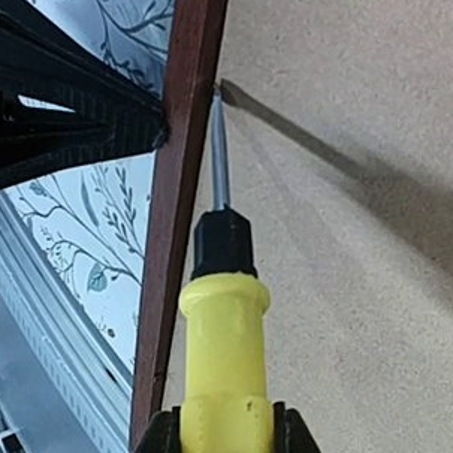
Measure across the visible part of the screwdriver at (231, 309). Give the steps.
True size ≈ 1.8 cm
Endpoints: (181, 309), (266, 309)
Size in the image = 266 - 181 = 85 px
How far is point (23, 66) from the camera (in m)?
0.14
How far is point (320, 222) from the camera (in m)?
0.13
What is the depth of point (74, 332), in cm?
32.2
